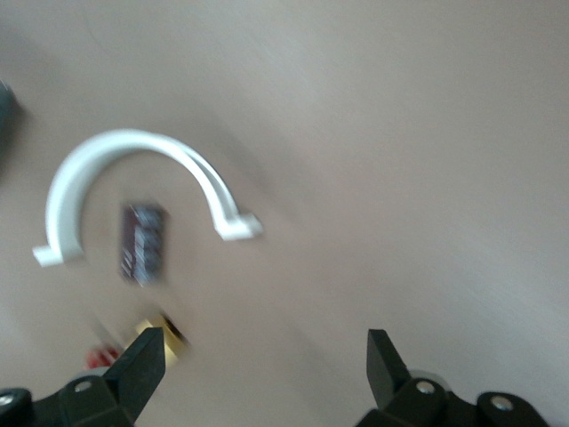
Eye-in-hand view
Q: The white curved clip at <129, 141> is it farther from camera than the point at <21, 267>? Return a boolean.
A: false
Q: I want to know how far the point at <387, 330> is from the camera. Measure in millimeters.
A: 277 millimeters
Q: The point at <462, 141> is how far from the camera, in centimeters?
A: 24.6 centimeters
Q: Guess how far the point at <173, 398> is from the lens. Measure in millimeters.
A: 322 millimeters
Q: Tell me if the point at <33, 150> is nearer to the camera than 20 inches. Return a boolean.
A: true
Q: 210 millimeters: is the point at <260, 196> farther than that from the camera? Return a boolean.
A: true
